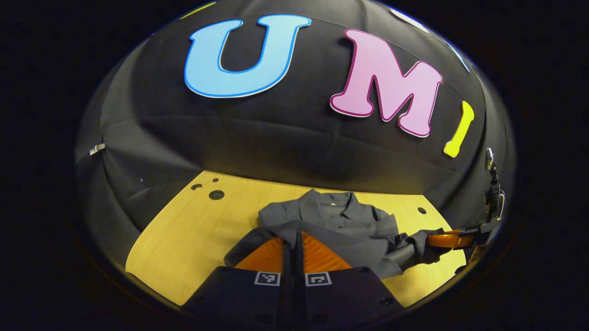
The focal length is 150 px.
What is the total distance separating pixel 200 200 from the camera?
37.1 cm

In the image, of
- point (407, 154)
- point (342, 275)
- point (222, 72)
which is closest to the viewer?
point (342, 275)

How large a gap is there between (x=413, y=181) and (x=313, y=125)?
0.488m

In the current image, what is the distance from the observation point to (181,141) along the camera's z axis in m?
0.393

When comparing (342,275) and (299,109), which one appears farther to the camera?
(299,109)

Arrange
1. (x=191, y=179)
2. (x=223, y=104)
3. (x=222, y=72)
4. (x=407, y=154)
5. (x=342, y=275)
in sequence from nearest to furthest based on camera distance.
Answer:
(x=342, y=275), (x=222, y=72), (x=223, y=104), (x=407, y=154), (x=191, y=179)

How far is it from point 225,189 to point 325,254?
42.9 cm

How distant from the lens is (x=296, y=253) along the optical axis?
0.098 m

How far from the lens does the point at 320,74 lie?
261 mm

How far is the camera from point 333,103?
0.304 m

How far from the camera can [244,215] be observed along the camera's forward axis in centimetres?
35.5

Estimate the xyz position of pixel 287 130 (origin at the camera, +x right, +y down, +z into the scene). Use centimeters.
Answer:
(-1.7, -11.1, 36.3)

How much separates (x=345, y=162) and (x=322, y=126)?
0.148 meters

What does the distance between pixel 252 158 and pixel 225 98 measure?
21.8 cm

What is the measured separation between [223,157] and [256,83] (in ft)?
0.937

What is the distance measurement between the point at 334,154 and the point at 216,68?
1.372ft

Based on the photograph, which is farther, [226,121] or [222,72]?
[226,121]

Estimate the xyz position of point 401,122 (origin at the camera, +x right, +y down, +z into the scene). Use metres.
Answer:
(0.297, -0.146, 0.305)

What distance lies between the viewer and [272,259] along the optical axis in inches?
3.43

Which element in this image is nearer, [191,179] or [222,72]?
[222,72]

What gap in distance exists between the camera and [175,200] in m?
0.340

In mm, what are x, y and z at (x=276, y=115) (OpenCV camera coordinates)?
(-42, -148, 336)

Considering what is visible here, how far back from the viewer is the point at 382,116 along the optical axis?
1.012 feet
